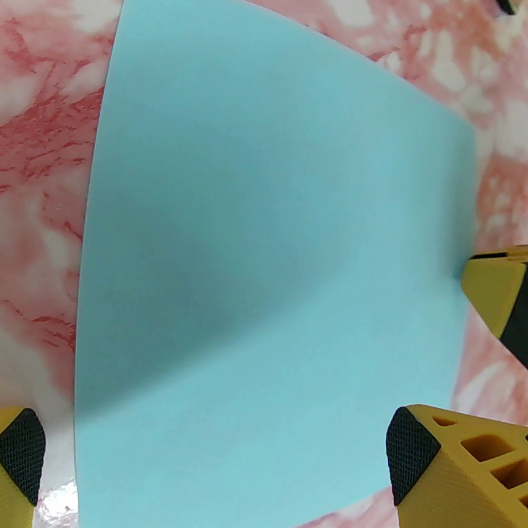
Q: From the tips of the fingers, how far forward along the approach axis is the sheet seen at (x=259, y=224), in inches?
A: That'd be 2.0 in.
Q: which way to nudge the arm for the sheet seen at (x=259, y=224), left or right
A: The answer is right.
